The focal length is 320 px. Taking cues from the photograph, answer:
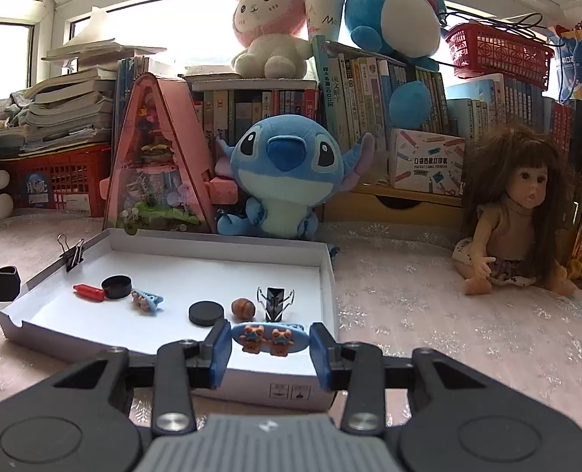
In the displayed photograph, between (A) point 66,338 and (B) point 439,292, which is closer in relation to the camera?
(A) point 66,338

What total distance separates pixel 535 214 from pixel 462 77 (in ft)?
1.026

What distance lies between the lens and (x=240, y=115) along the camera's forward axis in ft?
1.751

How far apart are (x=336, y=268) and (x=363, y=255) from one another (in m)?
0.057

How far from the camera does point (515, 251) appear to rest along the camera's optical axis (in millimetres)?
391

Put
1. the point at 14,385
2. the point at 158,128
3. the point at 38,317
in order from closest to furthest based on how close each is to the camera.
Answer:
the point at 14,385 < the point at 38,317 < the point at 158,128

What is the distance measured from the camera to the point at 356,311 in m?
0.324

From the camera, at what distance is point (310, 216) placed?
0.431 metres

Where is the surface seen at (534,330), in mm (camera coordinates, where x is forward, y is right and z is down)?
(288, 283, 104)

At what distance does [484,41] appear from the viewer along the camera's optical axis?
1.414ft

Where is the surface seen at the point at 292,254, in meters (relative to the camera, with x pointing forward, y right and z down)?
(0.404, 0.002, 0.023)

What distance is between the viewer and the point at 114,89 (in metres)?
0.472

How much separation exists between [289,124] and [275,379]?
12.03 inches

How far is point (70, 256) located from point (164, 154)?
186 mm

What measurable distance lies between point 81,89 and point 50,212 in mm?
247

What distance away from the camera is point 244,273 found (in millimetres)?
378

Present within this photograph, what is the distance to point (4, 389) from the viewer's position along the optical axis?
161 mm

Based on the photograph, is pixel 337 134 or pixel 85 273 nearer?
pixel 85 273

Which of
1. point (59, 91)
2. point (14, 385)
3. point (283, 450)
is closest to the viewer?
point (283, 450)

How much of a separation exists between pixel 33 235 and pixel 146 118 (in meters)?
0.297

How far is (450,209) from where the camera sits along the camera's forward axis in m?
0.487

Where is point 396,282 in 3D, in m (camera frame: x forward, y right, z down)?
(0.387, 0.131, 0.056)

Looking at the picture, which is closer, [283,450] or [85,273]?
[283,450]
